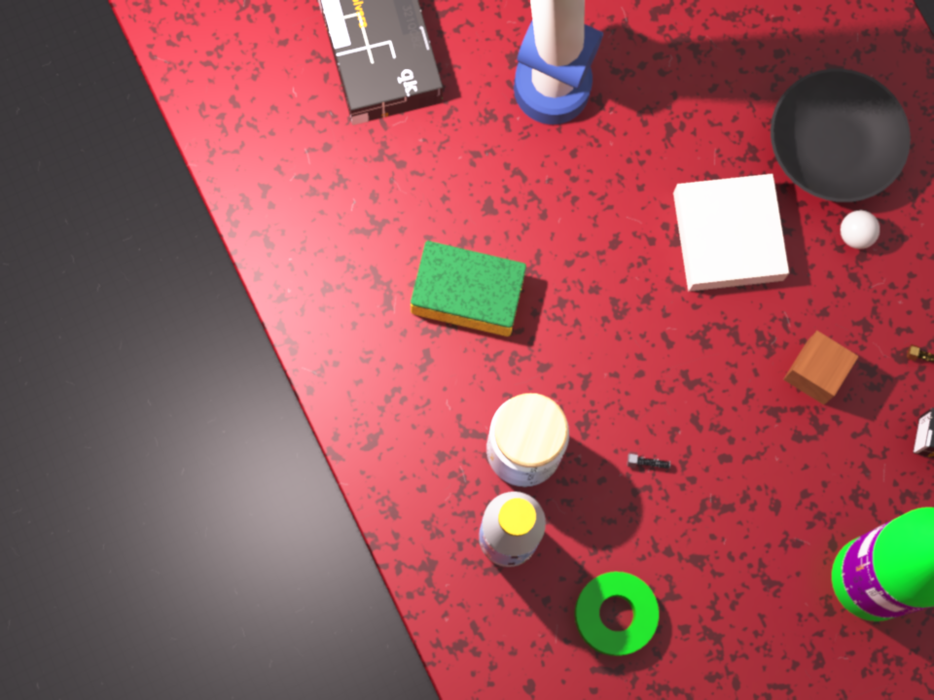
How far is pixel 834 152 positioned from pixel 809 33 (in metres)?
0.121

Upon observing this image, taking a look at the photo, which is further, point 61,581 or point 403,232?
point 61,581

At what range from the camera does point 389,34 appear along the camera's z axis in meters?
1.683

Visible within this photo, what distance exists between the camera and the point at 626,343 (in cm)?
167.0

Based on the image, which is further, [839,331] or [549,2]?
[839,331]

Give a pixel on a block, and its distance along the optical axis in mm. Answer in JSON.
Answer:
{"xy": [820, 367], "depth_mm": 1626}

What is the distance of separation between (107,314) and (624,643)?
3.311ft

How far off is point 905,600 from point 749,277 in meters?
0.344

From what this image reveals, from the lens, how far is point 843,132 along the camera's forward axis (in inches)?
67.54

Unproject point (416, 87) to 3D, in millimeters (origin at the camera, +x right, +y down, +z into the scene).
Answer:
(-46, -239, 1673)

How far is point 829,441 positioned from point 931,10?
1023 mm

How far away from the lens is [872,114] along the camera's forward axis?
5.620 feet

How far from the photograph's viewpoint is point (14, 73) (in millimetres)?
2416

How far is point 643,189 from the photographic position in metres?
1.702

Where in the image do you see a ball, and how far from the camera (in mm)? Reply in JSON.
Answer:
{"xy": [860, 229], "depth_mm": 1664}

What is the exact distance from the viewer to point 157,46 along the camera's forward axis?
1.720 m

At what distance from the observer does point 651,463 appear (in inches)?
64.47

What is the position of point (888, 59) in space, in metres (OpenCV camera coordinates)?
(0.399, -0.275, 1.737)
